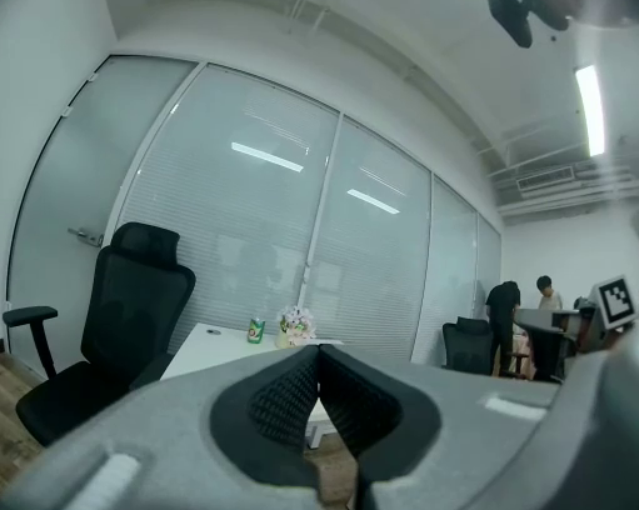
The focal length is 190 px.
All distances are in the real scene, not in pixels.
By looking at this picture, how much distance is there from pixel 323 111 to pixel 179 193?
1.146 metres

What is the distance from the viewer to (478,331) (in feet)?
4.594

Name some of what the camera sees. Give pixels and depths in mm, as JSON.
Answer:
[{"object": "table", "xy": [213, 345], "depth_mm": 609}]

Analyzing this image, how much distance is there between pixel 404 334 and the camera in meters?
1.419

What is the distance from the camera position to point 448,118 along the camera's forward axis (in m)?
2.087

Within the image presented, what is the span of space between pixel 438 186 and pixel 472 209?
2.851 ft

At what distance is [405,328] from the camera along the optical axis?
4.681 feet

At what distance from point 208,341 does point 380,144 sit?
1.795 m

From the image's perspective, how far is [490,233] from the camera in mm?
2386

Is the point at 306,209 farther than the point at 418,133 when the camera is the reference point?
No

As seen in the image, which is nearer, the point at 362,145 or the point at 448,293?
the point at 362,145

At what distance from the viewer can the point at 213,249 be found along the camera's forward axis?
90.9 cm

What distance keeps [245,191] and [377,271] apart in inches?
39.83

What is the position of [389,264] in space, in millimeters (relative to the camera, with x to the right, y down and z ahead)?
(531, 71, 1378)

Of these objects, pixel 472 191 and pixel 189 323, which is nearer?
pixel 189 323

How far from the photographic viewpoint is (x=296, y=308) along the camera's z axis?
2.737ft

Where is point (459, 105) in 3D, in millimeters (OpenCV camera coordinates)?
(1786, -1920, 1692)

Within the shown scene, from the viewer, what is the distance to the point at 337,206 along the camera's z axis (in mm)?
1218
